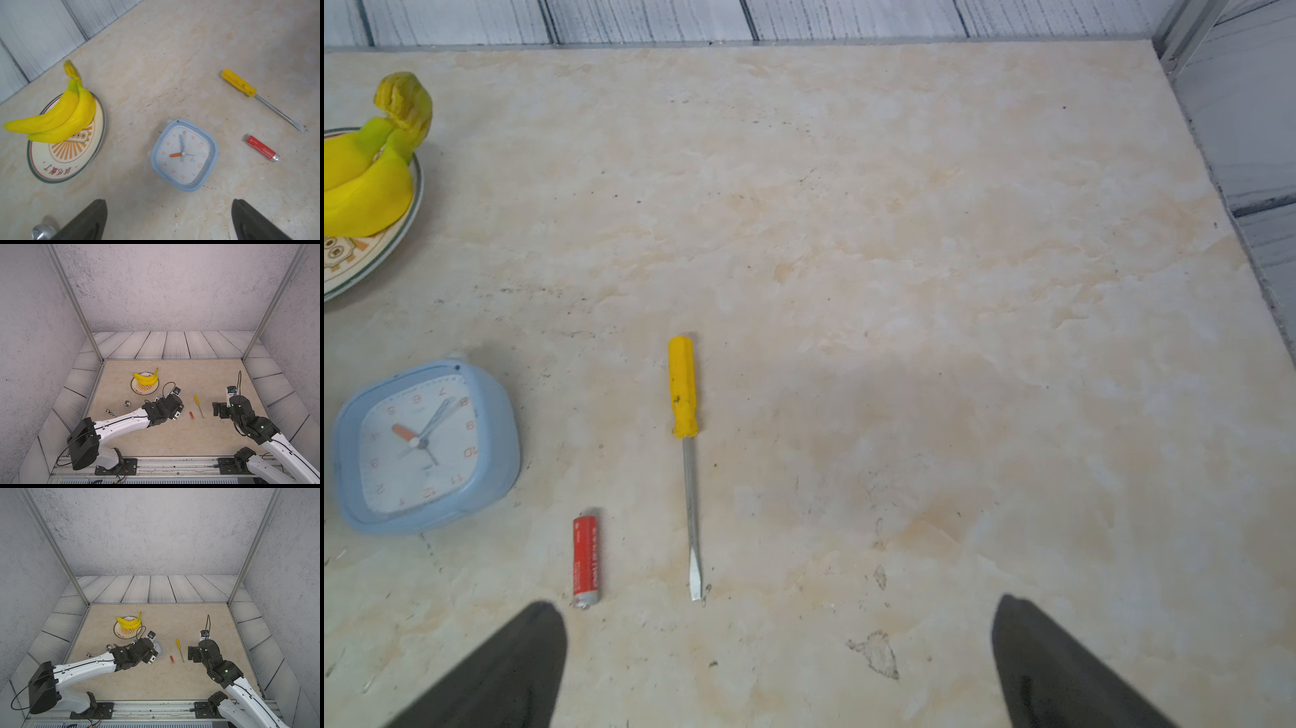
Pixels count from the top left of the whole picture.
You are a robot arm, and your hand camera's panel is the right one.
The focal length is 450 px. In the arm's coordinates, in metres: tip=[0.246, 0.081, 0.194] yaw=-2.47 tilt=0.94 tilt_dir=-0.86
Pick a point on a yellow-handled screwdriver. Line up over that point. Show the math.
Yellow-handled screwdriver: at (685, 388)
Where the gripper would land: (802, 600)
Error right in the picture: about -0.076 m
Error up in the picture: about 0.117 m
Picture right, in the arm's axes = (cos(yaw), sin(yaw)) = (cos(-2.47), sin(-2.47)) = (-0.783, -0.622)
Picture up, in the arm's axes = (-sin(yaw), cos(yaw)) = (0.622, -0.783)
Move = error right * picture right + error up * picture up = -0.076 * (-0.783, -0.622) + 0.117 * (0.622, -0.783) = (0.132, -0.044) m
Target = tip + move = (0.246, 0.081) + (0.132, -0.044) = (0.378, 0.037) m
Length of the move = sqrt(0.132^2 + (-0.044)^2) = 0.139 m
Already lined up (within 0.02 m)? 0.139 >= 0.02, so no
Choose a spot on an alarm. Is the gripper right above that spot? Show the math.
Alarm: at (426, 447)
Where the gripper would land: (802, 600)
Error right in the picture: about -0.224 m
Error up in the picture: about 0.075 m
Picture right, in the arm's axes = (cos(yaw), sin(yaw)) = (cos(-2.47), sin(-2.47)) = (-0.783, -0.622)
Picture up, in the arm's axes = (-sin(yaw), cos(yaw)) = (0.622, -0.783)
Move = error right * picture right + error up * picture up = -0.224 * (-0.783, -0.622) + 0.075 * (0.622, -0.783) = (0.222, 0.081) m
Target = tip + move = (0.246, 0.081) + (0.222, 0.081) = (0.468, 0.162) m
Length of the move = sqrt(0.222^2 + 0.081^2) = 0.236 m
Lined up (within 0.02 m)? 0.236 >= 0.02, so no
